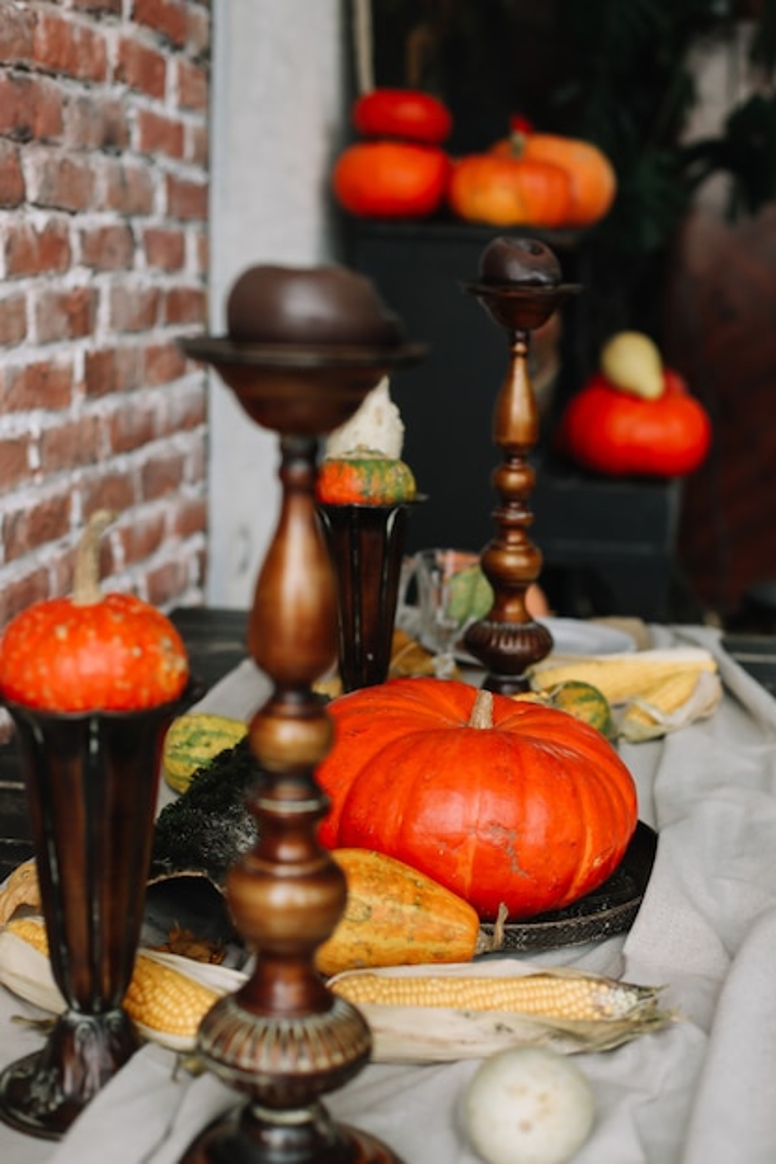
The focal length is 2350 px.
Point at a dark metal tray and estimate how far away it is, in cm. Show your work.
Pixel: (592, 906)
Edge pixels: (505, 949), (654, 861)
Apparent size = sqrt((654 - 505)^2 + (949 - 861)^2) = 173 px
Real size ≈ 12.6 cm
Depth = focal length * real size / apparent size = 2350 * 12.6 / 173 = 171.2 cm
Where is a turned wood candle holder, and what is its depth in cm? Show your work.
Pixel: (512, 491)
Edge pixels: (505, 692), (520, 283)
Apparent size = sqrt((520 - 505)^2 + (692 - 283)^2) = 409 px
Real size ≈ 36.7 cm
Depth = focal length * real size / apparent size = 2350 * 36.7 / 409 = 210.9 cm
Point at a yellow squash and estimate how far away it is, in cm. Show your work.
Pixel: (397, 917)
Edge pixels: (345, 910), (492, 947)
Apparent size = sqrt((492 - 345)^2 + (947 - 910)^2) = 152 px
Real size ≈ 10.3 cm
Depth = focal length * real size / apparent size = 2350 * 10.3 / 152 = 159.2 cm
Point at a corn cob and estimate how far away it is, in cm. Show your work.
Pixel: (495, 995)
Edge pixels: (332, 988), (637, 999)
Apparent size = sqrt((637 - 332)^2 + (999 - 988)^2) = 305 px
Real size ≈ 20.0 cm
Depth = focal length * real size / apparent size = 2350 * 20.0 / 305 = 154.1 cm
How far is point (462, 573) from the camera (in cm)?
232.6
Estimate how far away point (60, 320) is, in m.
2.363
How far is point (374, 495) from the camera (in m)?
1.989
